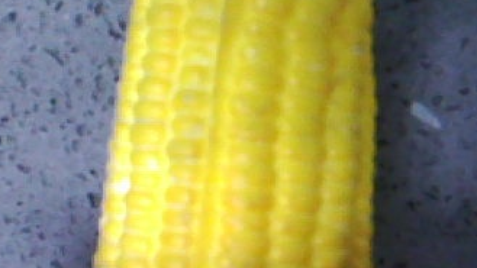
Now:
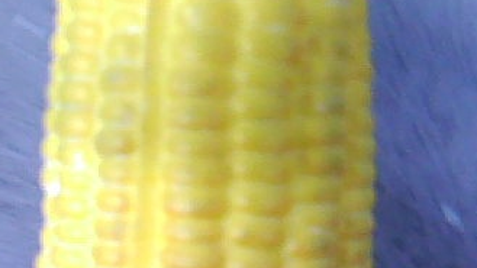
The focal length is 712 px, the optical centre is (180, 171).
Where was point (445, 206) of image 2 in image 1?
[405, 96]
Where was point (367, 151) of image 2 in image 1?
moved
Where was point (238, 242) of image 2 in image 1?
moved
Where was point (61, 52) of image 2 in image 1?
moved
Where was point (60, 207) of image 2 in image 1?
moved
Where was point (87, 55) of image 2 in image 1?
moved
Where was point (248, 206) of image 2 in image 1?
moved
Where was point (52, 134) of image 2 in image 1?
moved
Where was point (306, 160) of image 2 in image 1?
moved
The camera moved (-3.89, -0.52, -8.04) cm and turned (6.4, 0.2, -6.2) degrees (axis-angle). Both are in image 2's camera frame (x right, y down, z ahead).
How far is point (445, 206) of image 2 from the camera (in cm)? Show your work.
Match in image 1: (405, 96)
Lens distortion: small
Without the rotation = (405, 96) rotated by (-6.4, -0.2, 6.2) degrees = (404, 200)
Parallax in x = 404 - 445 = -41 px
Pixels from centre = 404 - 180 = 224 px
Depth = (focal length * move right - pixels from centre * move ahead) / parallax = (712 * (-3.89) - 224 * (-8.04)) / (-41) = (-2769.68 - (-1800.96)) / (-41) = -968.72 / (-41) = 23.6 cm
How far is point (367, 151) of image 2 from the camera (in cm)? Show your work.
Match in image 1: it moved, so can't triangulate
Estimated depth ~ 9.2 cm
